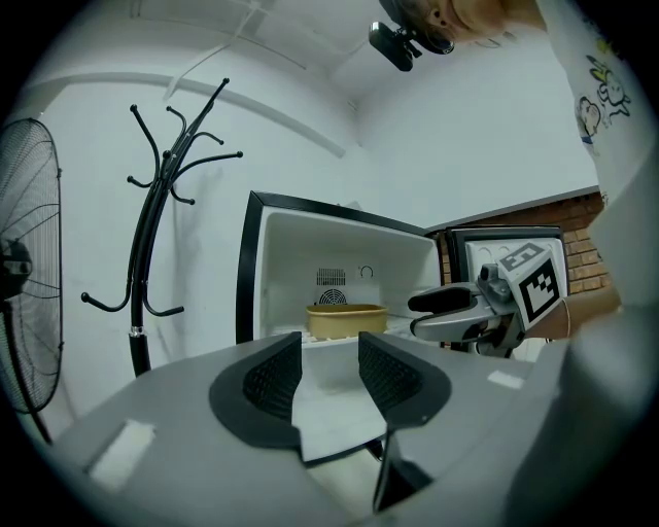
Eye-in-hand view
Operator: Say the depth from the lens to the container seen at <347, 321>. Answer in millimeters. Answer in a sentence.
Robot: The z-distance from the camera to the container seen at <347, 321> is 258 mm.
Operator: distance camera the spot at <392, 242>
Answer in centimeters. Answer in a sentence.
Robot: From the lens, the spot at <392, 242> is about 33.3 cm away.
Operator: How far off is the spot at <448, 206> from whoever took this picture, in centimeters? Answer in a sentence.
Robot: The camera is separated from the spot at <448, 206> by 61.1 cm.
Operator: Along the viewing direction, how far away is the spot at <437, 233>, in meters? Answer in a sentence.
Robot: In camera coordinates, the spot at <437, 233> has a depth of 0.329 m.
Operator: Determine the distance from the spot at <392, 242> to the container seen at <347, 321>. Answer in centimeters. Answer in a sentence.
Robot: The vector from the spot at <392, 242> to the container seen at <347, 321> has a length of 19.9 cm.
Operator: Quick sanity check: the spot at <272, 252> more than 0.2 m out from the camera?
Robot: yes
